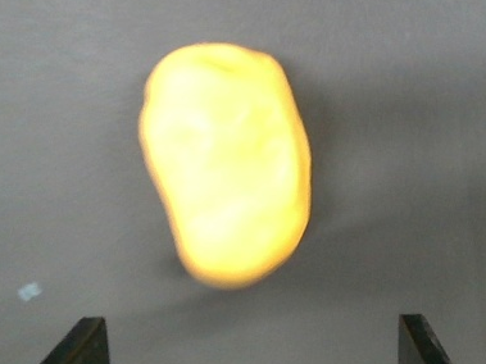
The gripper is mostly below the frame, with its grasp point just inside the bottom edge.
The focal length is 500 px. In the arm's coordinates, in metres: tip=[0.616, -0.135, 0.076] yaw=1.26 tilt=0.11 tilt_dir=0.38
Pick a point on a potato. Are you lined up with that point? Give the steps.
Potato: at (228, 165)
Spot straight below the gripper: (253, 270)
Offset right in the picture ≈ -0.008 m
Offset up in the picture ≈ 0.057 m
Picture right, in the arm's axes = (cos(yaw), sin(yaw)) = (cos(1.26), sin(1.26)) = (0.306, 0.952)
Picture up, in the arm's axes = (-sin(yaw), cos(yaw)) = (-0.952, 0.306)
Move = offset right · picture right + offset up · picture up = -0.008 · (0.306, 0.952) + 0.057 · (-0.952, 0.306) = (-0.057, 0.010) m
Goal = tip + move = (0.616, -0.135) + (-0.057, 0.010) = (0.559, -0.125) m
Length of the move = √((-0.057)² + 0.010²) = 0.058 m
Lined up (within 0.02 m)? 0.058 ≥ 0.02, so no
